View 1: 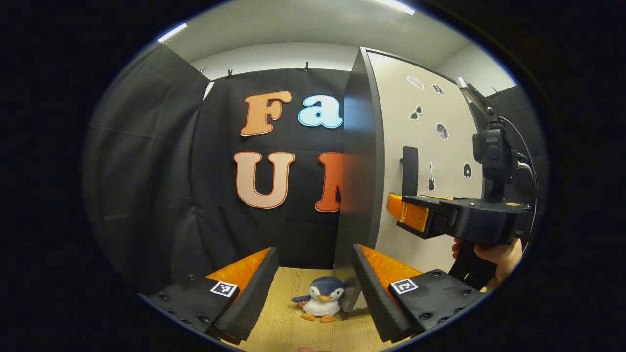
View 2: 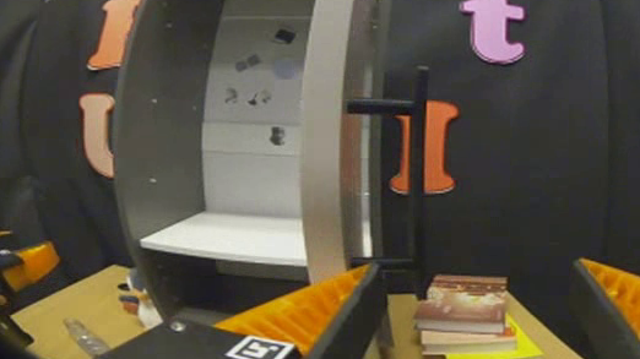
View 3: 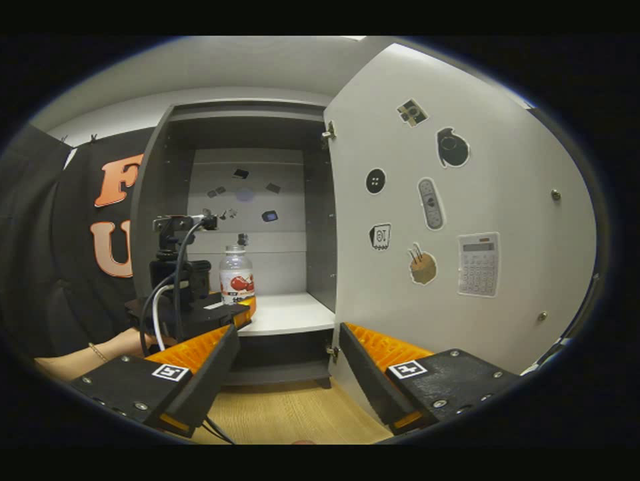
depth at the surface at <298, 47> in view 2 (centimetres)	84.4
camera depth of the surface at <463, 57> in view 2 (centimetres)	88.9
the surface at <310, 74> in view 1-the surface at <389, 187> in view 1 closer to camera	surface at <389, 187> in view 1
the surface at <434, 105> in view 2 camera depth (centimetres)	90.0
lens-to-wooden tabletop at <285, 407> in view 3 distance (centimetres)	37.0
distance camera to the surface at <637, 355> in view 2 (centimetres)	6.3
